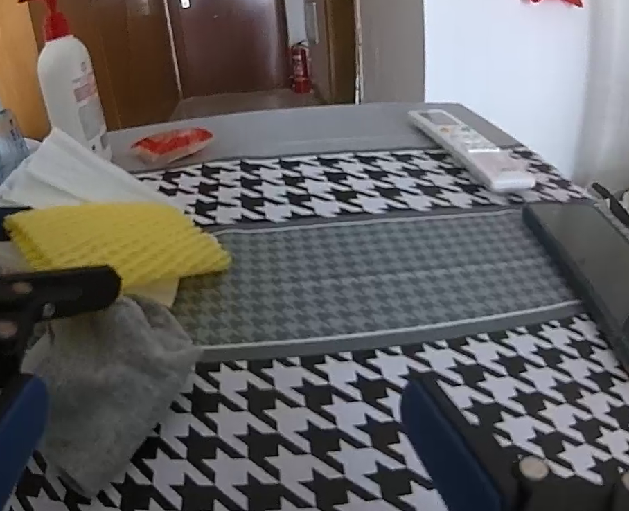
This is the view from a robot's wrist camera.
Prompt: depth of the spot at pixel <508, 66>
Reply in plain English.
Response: The spot at pixel <508, 66> lies at roughly 124.7 cm from the camera.

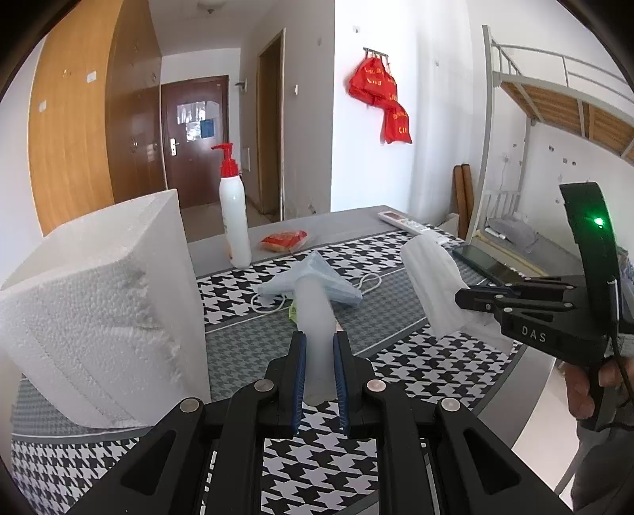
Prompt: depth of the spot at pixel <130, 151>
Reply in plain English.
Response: The spot at pixel <130, 151> lies at roughly 117.8 cm from the camera.

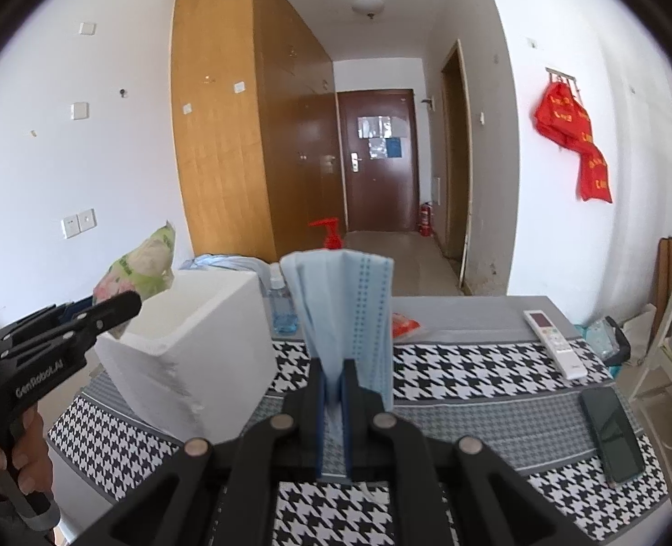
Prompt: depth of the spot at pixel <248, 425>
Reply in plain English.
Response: The spot at pixel <248, 425> lies at roughly 29.8 cm from the camera.

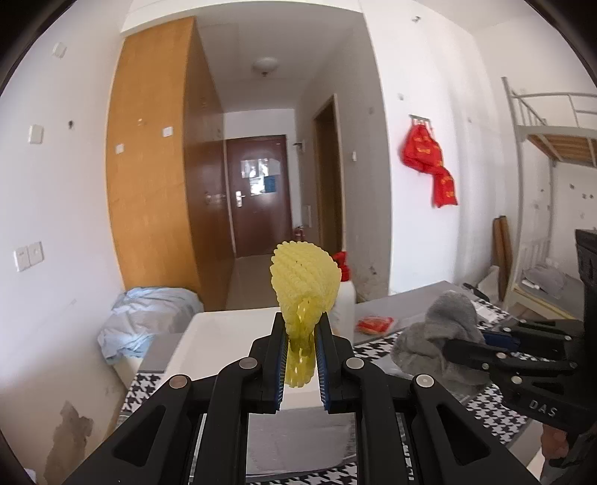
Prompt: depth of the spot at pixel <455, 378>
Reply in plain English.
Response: The spot at pixel <455, 378> lies at roughly 12.6 cm from the camera.

